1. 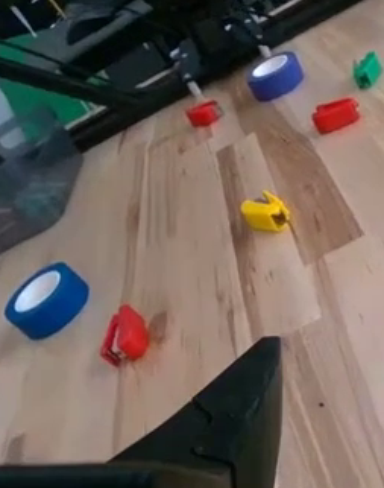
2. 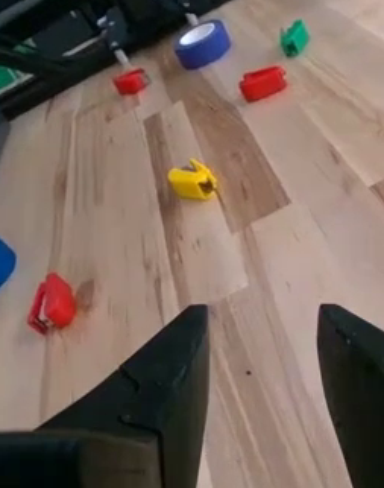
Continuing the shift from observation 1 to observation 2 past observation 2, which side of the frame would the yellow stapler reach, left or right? Left.
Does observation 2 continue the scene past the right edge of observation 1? Yes.
